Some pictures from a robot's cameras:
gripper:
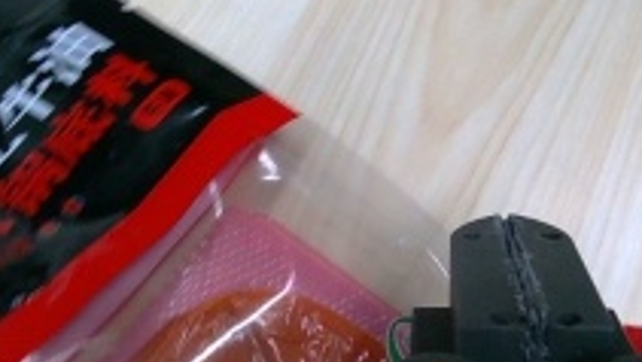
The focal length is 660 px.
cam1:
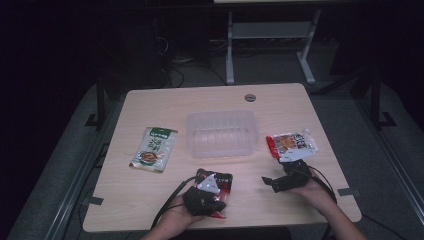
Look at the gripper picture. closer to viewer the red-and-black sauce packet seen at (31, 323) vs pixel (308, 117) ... The red-and-black sauce packet seen at (31, 323)
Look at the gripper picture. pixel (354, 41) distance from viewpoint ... 0.148 metres
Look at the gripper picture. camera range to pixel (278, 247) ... 0.125 metres
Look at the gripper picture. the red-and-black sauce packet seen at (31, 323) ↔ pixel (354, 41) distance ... 0.083 metres
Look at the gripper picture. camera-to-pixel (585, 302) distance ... 0.074 metres
